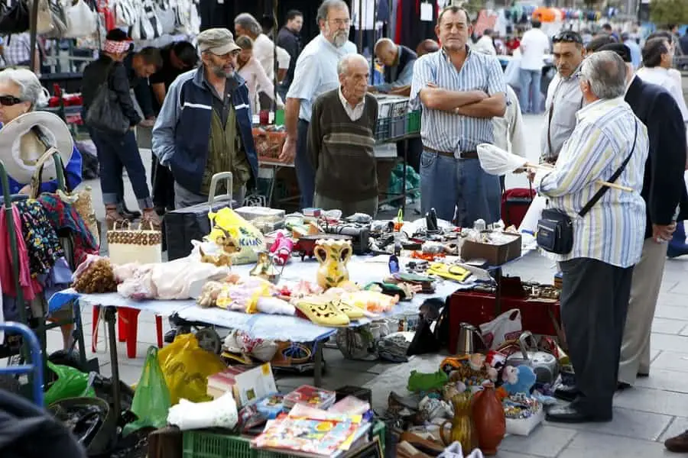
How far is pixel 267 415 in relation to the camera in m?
7.10

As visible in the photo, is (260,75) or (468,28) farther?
(260,75)

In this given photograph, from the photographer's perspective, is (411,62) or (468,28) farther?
(411,62)

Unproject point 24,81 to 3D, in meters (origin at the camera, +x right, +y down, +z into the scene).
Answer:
(-1.68, -0.78, 9.11)

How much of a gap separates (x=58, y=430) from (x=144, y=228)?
871 centimetres

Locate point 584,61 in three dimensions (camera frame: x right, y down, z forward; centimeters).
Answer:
(116, -81, 833)

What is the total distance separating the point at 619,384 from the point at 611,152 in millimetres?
1954

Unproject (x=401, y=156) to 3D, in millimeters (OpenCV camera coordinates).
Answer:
(607, -768, 18161)

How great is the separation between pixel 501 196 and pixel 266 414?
6786 mm

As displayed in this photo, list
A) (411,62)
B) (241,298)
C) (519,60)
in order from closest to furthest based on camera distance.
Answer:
(241,298) < (411,62) < (519,60)

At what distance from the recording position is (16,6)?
15804mm

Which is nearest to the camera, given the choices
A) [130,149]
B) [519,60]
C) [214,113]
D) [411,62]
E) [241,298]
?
[241,298]

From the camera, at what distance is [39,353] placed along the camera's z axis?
225 inches

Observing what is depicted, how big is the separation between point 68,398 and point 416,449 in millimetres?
1629

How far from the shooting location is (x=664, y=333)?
449 inches

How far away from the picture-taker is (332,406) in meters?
7.26

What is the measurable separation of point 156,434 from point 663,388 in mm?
3575

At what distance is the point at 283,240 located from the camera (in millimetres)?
8853

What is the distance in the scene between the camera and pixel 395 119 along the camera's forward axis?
52.5 feet

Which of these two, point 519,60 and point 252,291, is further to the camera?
point 519,60

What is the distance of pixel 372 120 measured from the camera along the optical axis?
39.2 feet

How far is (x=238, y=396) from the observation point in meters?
7.36

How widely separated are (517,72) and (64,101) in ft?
53.7
